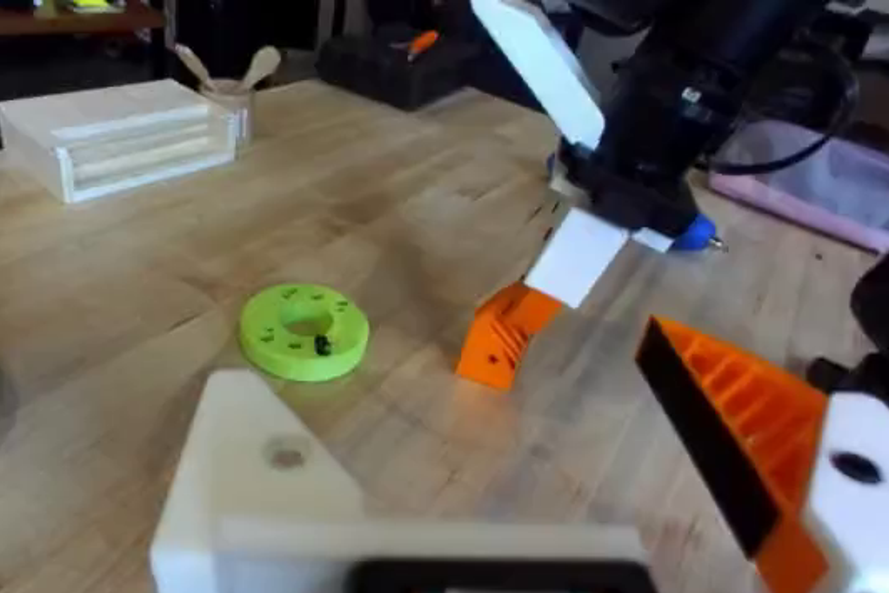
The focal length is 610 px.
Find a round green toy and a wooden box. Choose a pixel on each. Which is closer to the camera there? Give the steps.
Round green toy: pixel (306, 328), depth ~ 43.4 cm
Wooden box: pixel (106, 141), depth ~ 53.9 cm
Comparison: 43.4 < 53.9
Answer: round green toy
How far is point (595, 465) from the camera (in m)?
0.381
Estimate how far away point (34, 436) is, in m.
0.332
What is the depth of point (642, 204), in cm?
29.2
